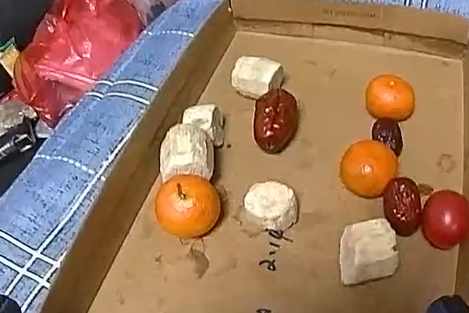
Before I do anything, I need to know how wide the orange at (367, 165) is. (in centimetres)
3.0 cm.
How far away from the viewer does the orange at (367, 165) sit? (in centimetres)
26.2 cm.
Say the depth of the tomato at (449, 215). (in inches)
9.3 in.
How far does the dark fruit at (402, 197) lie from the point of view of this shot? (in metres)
0.247 m.
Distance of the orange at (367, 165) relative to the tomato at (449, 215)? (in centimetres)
5.5 cm.
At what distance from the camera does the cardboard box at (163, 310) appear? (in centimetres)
24.8 cm.
